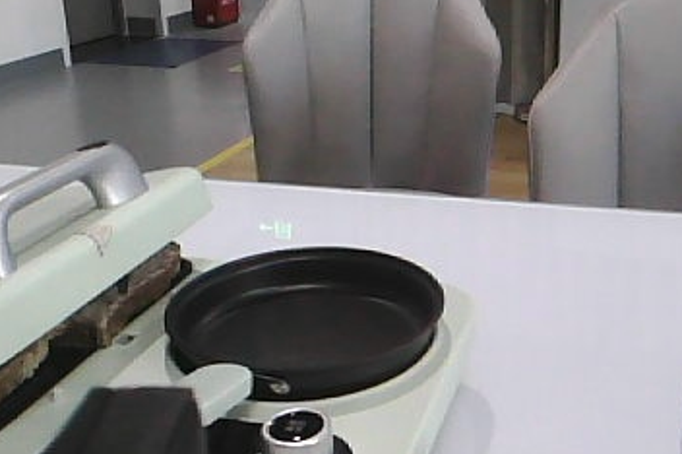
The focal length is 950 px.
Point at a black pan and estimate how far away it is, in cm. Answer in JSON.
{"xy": [322, 323], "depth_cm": 58.6}
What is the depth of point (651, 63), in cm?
135.8
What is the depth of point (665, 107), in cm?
135.8
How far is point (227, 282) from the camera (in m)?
0.606
